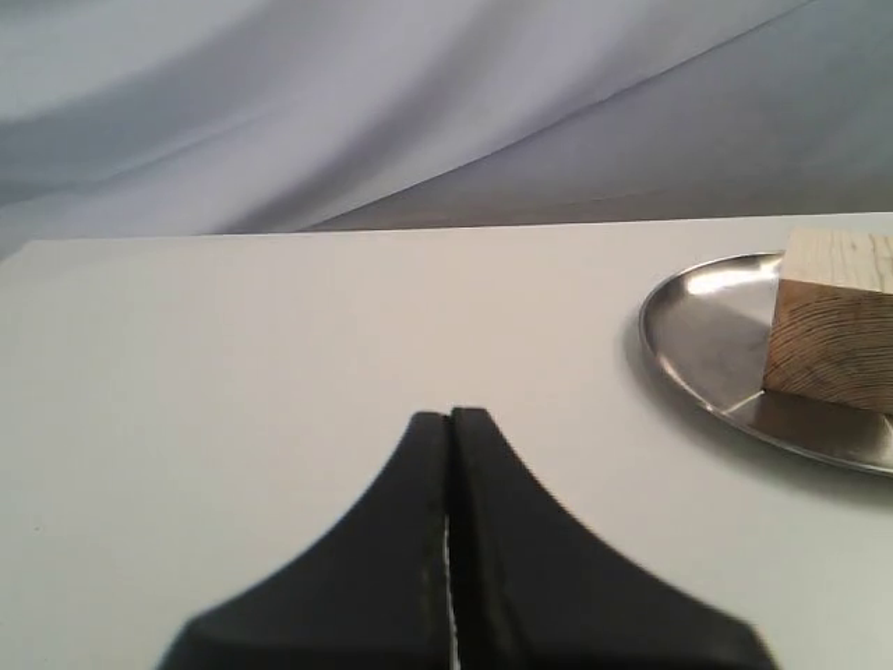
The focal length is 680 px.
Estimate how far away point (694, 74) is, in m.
0.872
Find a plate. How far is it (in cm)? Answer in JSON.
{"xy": [698, 337], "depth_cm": 48.1}
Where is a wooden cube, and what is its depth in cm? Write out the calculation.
Position in the image: (837, 328)
Endpoints: (827, 400), (844, 232)
Size in the image = √((844 − 827)² + (400 − 232)²) = 169 px
Actual size ≈ 10.5 cm
Depth = focal length × actual size / size in the image = 680 × 10.5 / 169 = 42.2 cm
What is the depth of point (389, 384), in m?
0.459
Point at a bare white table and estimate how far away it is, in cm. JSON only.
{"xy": [211, 363], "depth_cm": 49.8}
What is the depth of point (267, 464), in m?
0.402
